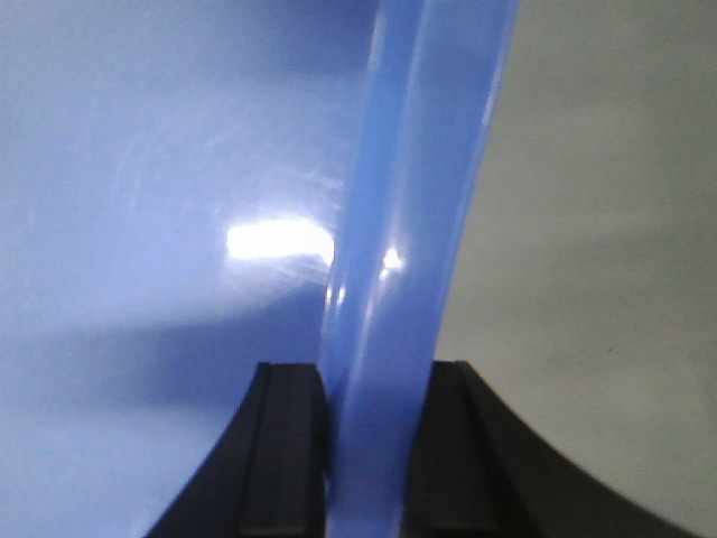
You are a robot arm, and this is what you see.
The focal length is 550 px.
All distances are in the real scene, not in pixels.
Distance (point (82, 447), point (480, 99)): 0.147 m
line length point (420, 119) to point (175, 391): 0.115 m
lens-to-point (175, 391) distance: 0.159 m
